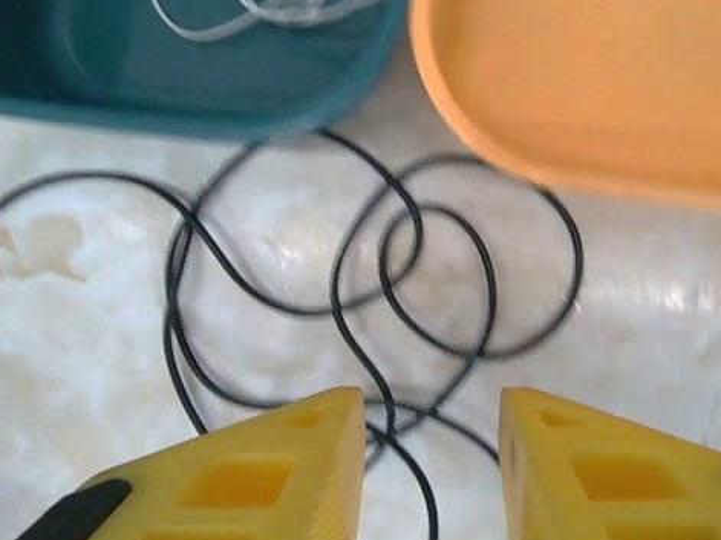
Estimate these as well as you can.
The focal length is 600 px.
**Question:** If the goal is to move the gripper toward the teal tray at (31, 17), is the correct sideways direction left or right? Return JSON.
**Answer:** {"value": "left"}

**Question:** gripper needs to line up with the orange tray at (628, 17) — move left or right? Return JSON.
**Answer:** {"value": "right"}

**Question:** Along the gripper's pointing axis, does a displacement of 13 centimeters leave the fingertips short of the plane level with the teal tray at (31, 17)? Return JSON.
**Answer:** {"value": true}

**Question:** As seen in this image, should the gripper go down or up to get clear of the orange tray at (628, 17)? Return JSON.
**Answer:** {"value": "down"}

